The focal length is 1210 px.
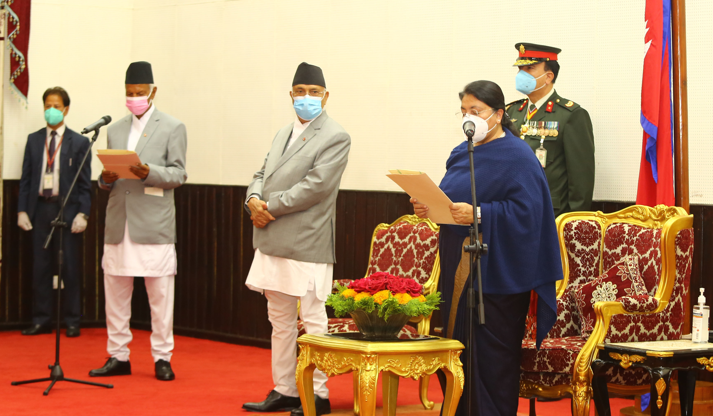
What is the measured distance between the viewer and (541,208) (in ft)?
16.4

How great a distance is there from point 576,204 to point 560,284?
0.93 metres

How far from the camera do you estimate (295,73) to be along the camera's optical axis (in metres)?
6.91

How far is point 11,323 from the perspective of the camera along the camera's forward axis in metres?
9.78

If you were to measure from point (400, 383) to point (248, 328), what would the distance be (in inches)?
78.3

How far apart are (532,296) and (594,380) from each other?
0.87 metres

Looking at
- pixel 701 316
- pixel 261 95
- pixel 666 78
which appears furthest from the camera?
pixel 261 95

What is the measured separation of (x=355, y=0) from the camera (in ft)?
28.4

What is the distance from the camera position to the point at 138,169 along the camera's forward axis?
7.08 m

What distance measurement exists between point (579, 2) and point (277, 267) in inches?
99.5

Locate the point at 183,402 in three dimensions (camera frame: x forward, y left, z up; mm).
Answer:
(6660, 947, -1064)

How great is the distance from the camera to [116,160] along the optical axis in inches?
277

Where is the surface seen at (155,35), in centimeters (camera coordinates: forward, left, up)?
(1017, 167, 143)

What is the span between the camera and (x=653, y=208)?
232 inches

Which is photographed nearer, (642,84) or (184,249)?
(642,84)

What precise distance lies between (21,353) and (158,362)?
1499mm

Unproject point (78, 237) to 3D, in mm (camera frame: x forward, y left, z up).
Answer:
(9662, 2195, -236)

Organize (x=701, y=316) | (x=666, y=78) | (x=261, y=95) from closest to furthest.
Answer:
(x=701, y=316) < (x=666, y=78) < (x=261, y=95)

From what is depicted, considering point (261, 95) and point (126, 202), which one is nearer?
point (126, 202)

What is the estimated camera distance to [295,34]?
909 cm

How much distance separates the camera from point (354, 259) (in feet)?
27.9

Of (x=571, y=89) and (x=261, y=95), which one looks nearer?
(x=571, y=89)

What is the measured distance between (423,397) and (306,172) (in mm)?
1425
